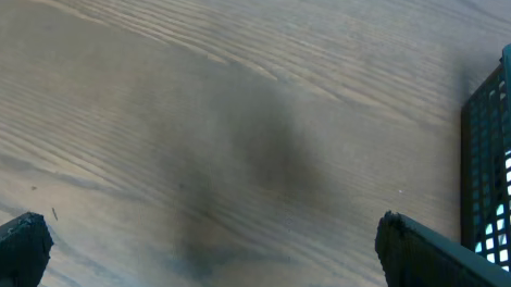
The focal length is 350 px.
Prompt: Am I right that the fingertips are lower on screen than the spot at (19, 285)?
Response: No.

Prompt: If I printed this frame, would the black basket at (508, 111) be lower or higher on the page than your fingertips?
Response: Higher.

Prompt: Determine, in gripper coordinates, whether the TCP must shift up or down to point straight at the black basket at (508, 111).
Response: Down.

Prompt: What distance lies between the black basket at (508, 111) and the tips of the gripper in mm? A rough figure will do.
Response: Around 341mm.

